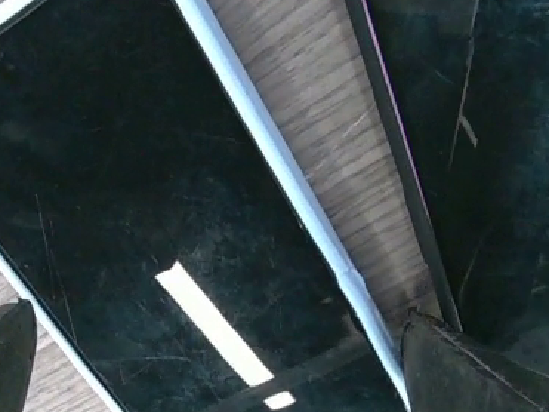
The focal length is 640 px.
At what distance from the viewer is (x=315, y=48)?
5.28 inches

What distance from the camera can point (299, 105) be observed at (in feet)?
0.457

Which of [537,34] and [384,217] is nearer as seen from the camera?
[537,34]

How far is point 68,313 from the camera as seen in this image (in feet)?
0.508

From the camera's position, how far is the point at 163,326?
0.154 meters

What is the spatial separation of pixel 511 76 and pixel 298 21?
42 mm

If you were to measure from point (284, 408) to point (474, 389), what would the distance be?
6.4 centimetres

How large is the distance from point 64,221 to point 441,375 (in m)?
0.089

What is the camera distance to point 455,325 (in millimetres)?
143

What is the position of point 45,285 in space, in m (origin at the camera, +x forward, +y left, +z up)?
(0.153, 0.057, -0.019)

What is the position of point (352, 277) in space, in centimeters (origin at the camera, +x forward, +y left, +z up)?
(14.1, -1.7, -1.6)

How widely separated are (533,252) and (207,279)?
0.227 ft

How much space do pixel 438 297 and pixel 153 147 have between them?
0.069 meters

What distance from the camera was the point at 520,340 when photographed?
5.56 inches

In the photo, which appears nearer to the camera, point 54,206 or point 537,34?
point 537,34

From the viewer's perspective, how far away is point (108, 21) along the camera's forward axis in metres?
0.126

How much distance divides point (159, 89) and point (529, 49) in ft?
0.226

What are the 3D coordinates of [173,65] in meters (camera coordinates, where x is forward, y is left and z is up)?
(0.127, 0.020, 0.027)

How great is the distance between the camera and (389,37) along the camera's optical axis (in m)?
0.120

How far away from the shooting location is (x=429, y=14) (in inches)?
4.59

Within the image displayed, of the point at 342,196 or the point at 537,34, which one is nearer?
the point at 537,34
